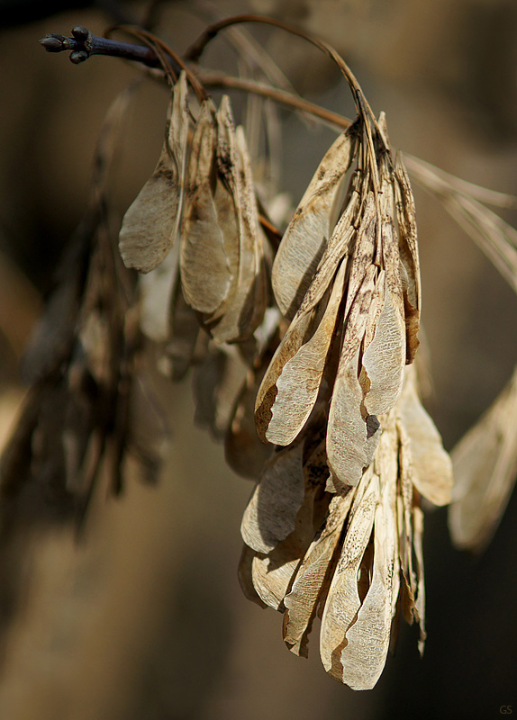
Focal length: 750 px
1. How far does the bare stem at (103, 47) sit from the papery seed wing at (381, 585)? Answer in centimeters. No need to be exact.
It's about 10 cm.
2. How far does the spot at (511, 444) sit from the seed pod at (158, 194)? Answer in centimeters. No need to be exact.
It's about 10 cm.
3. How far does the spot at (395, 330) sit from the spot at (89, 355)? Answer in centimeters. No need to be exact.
It's about 9 cm.
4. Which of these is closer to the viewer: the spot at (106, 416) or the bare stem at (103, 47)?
Pretty sure it's the bare stem at (103, 47).
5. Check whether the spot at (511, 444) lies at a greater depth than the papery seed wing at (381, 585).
Yes.
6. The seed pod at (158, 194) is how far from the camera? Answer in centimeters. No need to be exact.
The camera is 13 cm from the seed pod at (158, 194).
